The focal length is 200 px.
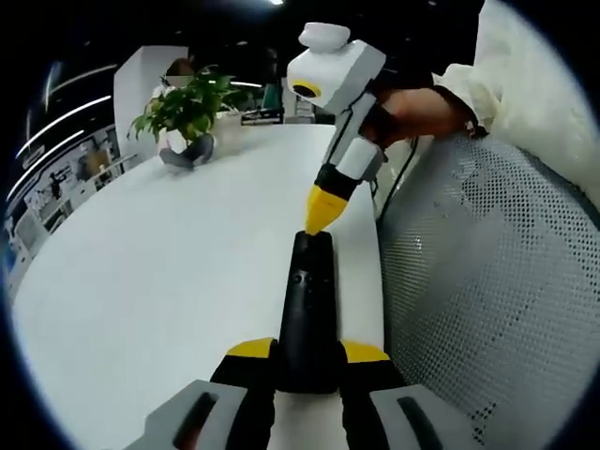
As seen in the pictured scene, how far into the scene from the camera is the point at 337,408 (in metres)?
0.087

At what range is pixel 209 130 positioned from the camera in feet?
1.545

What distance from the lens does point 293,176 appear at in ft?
1.194

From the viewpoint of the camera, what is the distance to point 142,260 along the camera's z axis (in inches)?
7.10

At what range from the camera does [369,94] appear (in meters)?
0.112

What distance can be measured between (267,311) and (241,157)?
0.489 meters

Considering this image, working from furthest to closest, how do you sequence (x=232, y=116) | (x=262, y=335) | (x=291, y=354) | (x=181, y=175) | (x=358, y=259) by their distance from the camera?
(x=232, y=116) → (x=181, y=175) → (x=358, y=259) → (x=262, y=335) → (x=291, y=354)

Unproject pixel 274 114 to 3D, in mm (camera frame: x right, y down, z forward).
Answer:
(-328, -1157, 1525)

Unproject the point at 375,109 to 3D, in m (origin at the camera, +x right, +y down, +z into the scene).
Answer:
(0.048, -0.096, 0.115)

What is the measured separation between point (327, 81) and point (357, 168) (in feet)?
0.250

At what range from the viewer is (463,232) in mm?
117

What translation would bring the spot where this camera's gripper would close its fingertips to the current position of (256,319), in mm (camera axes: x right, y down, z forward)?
(-38, 9, 14)

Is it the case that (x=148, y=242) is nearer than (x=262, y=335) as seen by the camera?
No

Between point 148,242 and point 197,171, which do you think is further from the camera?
point 197,171

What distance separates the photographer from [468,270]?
0.345 feet

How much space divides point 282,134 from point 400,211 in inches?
31.81

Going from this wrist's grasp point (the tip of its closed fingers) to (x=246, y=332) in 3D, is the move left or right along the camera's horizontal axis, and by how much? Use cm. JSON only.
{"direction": "left", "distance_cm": 4.4}

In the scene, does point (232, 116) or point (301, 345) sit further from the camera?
point (232, 116)

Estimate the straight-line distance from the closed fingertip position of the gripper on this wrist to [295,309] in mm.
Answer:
10

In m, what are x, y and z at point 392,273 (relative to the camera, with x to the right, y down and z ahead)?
(0.082, 0.032, 0.183)

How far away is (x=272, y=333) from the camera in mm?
130

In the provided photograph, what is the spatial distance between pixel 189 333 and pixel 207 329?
0.65 inches

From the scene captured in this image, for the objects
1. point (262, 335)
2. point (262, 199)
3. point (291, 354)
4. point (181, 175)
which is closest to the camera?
point (291, 354)

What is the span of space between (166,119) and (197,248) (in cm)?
51.1

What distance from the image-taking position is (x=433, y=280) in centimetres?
13.3

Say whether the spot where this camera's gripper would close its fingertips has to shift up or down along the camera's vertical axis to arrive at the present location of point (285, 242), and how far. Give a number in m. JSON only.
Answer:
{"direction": "up", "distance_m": 0.049}

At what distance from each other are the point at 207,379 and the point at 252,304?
0.235 feet
